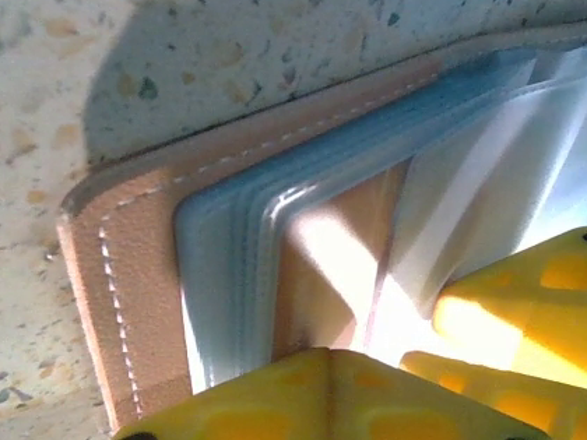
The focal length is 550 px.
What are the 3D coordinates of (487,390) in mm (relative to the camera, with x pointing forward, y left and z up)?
(97, -34, -30)

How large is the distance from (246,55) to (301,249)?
0.028 metres

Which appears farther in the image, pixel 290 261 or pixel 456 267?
pixel 456 267

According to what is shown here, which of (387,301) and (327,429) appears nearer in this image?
(327,429)

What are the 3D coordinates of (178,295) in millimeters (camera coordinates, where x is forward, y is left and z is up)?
(71, 15, -9)

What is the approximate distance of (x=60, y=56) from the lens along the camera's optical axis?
0.161 feet

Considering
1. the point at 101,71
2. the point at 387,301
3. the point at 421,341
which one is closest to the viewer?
the point at 101,71

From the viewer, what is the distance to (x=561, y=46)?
0.094 m

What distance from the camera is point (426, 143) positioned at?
8.2cm

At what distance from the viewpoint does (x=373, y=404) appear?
7.2cm

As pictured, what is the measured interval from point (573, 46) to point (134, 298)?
8.7 centimetres

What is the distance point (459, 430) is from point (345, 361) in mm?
22

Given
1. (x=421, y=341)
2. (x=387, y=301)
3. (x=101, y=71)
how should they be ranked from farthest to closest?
(x=421, y=341)
(x=387, y=301)
(x=101, y=71)

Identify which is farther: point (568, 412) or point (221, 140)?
point (568, 412)

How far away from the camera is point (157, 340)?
0.241 feet

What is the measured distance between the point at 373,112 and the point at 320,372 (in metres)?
0.039

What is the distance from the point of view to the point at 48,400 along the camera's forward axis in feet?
0.249

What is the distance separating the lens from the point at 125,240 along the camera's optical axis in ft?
0.203

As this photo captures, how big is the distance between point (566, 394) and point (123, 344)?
0.071 meters

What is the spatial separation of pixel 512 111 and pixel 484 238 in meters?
0.034

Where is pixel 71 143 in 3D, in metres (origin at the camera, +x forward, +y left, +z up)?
(0.055, 0.022, 0.008)

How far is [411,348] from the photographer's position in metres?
0.128

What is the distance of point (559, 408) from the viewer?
9.0 centimetres
